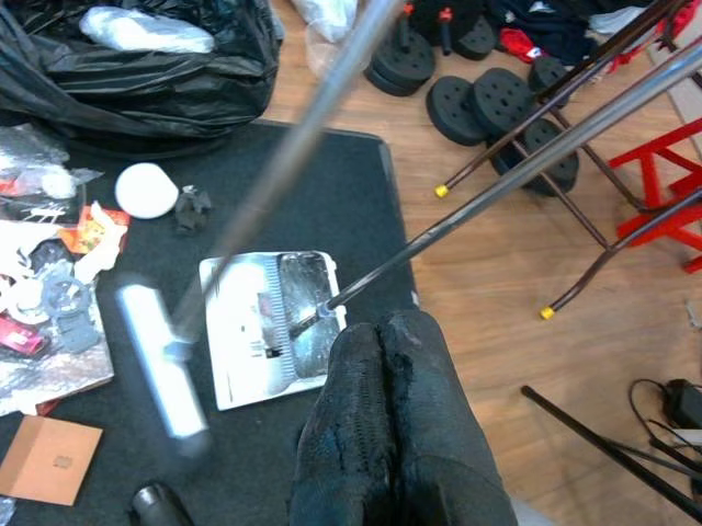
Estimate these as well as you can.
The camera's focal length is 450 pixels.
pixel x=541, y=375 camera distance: 1060 mm
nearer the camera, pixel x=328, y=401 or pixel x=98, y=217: pixel x=328, y=401
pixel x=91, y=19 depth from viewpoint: 717 mm
